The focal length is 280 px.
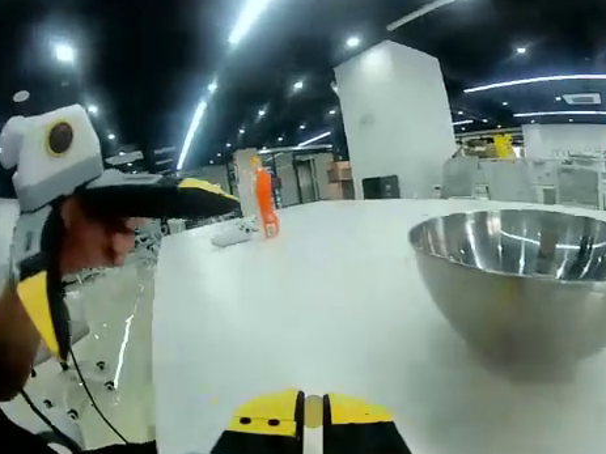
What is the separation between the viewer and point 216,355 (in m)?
0.23

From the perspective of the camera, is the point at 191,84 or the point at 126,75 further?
the point at 191,84

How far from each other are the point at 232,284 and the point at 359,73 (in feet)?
11.42

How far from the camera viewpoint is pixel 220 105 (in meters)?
4.40

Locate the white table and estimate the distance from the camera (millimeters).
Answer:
[316,297], 329 millimeters

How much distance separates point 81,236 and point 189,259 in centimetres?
53.8

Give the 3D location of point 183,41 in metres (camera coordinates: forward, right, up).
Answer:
(2.366, -1.336, 2.123)

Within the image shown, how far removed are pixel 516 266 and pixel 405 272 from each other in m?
0.18

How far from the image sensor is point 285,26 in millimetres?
2526

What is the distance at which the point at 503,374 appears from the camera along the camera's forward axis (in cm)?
13.0

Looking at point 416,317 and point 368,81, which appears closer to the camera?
point 416,317

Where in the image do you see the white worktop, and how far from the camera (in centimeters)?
(276,297), 35.0 centimeters

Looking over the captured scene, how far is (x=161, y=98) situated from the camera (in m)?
3.54

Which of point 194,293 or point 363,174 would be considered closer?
point 194,293

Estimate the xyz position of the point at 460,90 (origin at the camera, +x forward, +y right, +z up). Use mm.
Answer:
(4278, 2973, 2764)

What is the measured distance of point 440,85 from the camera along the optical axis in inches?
121.08

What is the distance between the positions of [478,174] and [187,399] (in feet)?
8.26

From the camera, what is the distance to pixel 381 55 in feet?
9.01

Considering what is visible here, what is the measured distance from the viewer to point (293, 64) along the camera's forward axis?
11.308ft

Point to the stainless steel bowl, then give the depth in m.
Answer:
[535, 278], 0.081 m
